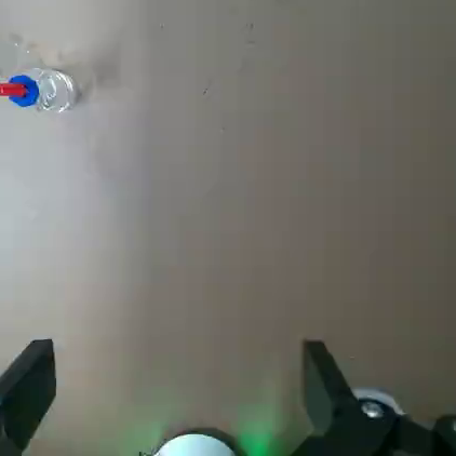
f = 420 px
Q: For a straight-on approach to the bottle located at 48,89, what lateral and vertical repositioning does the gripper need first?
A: 7.2 inches to the left, 5.7 inches up.
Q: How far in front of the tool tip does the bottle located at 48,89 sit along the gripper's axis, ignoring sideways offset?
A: Approx. 14.6 inches.
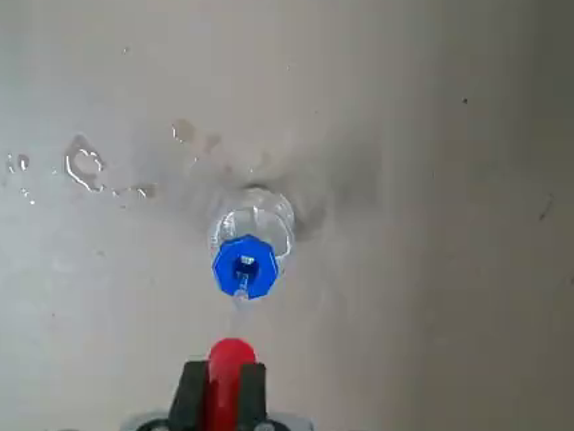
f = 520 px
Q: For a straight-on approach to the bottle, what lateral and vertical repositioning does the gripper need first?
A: 0.2 inches to the right, 0.9 inches up.
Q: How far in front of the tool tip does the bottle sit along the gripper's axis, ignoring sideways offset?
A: Approx. 5.1 inches.
